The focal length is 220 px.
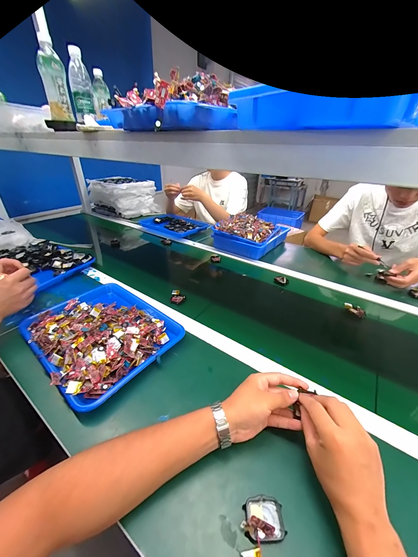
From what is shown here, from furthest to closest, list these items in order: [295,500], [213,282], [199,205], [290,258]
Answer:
1. [213,282]
2. [199,205]
3. [290,258]
4. [295,500]

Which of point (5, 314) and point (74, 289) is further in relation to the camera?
point (74, 289)

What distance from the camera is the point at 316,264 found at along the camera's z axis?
0.887m

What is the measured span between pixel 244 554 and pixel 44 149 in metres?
1.110

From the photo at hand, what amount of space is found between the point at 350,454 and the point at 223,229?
0.784 m

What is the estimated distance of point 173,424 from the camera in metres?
0.304

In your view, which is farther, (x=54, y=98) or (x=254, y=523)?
(x=54, y=98)

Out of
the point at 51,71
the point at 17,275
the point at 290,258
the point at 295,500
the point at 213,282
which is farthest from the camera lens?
the point at 213,282

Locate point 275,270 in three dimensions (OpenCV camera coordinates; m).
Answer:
(0.241, -0.028, 0.805)

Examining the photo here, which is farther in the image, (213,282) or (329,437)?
(213,282)

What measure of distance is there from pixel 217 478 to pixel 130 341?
0.271 m

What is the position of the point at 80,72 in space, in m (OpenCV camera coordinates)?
(-0.389, -0.625, 0.668)

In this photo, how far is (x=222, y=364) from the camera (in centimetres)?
46.0

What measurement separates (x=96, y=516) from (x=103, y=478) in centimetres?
3.5

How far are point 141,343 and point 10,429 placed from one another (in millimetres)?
387

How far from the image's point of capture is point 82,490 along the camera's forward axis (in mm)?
244

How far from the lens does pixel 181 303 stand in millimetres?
626

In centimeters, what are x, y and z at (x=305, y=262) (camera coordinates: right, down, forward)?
(39.1, -6.6, 89.1)

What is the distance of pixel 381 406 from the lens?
82.9cm

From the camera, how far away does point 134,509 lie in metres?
0.269

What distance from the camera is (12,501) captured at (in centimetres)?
23.2

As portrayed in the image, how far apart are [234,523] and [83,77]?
1095 millimetres

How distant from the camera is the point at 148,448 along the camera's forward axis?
277 mm
